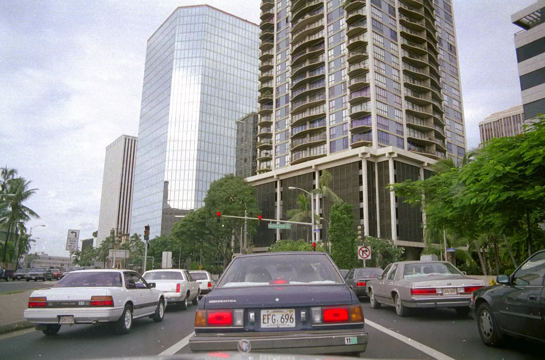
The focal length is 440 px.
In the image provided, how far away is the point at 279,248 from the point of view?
5062 cm

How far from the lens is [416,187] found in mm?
18828

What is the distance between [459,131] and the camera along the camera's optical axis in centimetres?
7206

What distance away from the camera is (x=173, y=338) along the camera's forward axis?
8250mm

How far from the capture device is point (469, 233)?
17.6 metres

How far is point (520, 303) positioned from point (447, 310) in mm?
7435

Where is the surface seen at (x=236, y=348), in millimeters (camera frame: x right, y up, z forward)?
(-348, -1656, 4285)

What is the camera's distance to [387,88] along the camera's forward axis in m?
61.1

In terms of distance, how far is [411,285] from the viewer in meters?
10.3

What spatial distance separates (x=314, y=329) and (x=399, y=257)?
44823 mm

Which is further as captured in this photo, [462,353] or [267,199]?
[267,199]

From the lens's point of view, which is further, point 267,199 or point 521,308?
point 267,199

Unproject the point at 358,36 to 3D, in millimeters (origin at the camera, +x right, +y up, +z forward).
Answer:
(12335, 20460, 62531)

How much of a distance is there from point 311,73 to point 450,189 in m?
57.2

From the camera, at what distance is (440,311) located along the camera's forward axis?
12.4 metres

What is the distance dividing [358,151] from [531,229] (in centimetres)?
4047

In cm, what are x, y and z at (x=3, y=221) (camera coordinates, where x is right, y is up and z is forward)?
(-3407, -529, 5553)

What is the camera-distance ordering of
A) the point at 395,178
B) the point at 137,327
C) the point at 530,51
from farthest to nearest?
the point at 395,178 → the point at 530,51 → the point at 137,327

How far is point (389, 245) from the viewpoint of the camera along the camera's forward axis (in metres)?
46.3

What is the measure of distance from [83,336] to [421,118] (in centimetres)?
6325

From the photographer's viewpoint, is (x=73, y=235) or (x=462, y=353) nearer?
(x=462, y=353)

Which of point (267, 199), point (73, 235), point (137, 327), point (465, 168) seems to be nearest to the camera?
point (137, 327)

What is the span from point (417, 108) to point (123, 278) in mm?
61897
